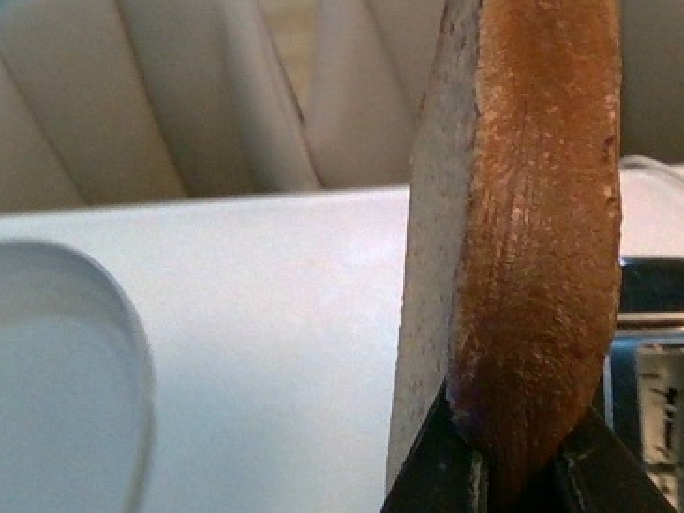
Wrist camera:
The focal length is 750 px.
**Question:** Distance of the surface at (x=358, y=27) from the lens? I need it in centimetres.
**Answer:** 78

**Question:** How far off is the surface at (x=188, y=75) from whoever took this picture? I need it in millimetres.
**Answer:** 860

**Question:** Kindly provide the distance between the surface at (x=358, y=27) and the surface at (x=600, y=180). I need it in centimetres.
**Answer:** 74

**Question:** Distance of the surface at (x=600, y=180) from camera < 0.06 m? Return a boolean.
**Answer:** False

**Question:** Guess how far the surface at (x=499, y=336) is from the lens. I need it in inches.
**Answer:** 3

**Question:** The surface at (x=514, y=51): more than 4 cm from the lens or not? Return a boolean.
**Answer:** True

